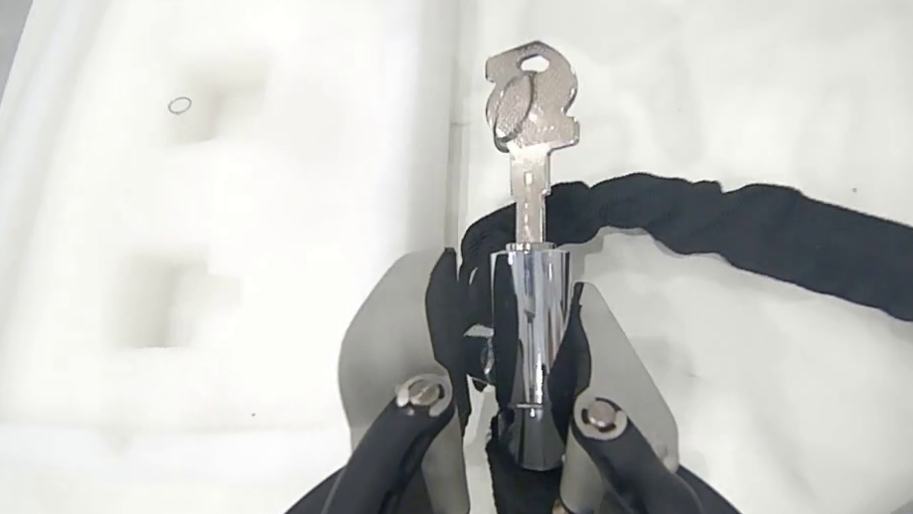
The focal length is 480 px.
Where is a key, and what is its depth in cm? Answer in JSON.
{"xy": [533, 82], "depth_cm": 11.9}
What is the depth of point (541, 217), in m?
0.117
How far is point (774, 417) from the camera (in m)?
0.167
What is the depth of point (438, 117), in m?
0.202
